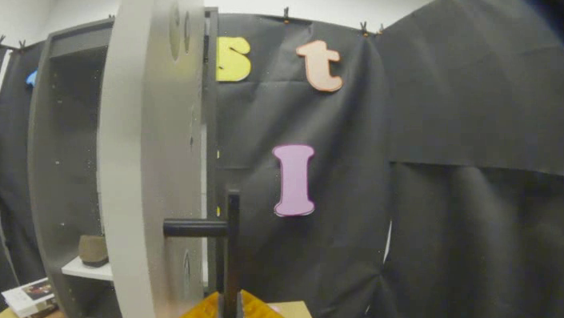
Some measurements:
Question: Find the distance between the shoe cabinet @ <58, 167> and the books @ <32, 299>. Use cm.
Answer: 53.0

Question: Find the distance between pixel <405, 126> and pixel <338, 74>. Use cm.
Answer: 37.7

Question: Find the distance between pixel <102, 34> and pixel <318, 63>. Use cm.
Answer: 86.8

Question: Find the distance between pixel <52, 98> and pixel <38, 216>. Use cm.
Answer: 30.9

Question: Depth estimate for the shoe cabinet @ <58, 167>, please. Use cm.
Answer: 42.5

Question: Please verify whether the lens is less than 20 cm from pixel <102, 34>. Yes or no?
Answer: No.

